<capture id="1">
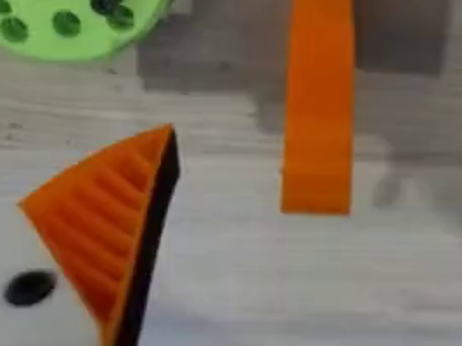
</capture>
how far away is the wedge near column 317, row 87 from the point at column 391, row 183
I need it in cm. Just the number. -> 11.2
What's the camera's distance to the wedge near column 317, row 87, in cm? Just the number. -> 17.8
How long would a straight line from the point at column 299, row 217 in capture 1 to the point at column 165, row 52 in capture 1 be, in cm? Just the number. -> 10.0
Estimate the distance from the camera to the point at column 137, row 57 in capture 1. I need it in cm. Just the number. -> 25.3
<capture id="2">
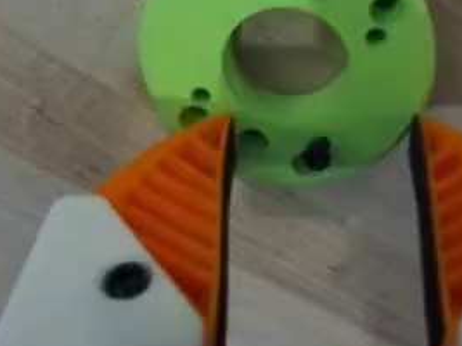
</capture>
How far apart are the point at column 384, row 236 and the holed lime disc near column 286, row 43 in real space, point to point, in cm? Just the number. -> 8.9
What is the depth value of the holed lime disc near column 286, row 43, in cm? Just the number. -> 20.1
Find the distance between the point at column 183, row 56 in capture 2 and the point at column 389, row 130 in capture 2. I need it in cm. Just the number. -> 6.7
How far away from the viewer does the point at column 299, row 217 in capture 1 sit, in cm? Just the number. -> 29.6
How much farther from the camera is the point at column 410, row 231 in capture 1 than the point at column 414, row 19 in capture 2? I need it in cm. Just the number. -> 11.9
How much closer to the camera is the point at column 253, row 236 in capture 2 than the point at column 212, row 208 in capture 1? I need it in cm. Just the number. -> 4.3
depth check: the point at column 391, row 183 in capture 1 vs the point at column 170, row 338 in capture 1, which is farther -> point at column 170, row 338 in capture 1
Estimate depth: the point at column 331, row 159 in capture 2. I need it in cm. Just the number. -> 20.3
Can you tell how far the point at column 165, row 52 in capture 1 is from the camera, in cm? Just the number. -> 25.0
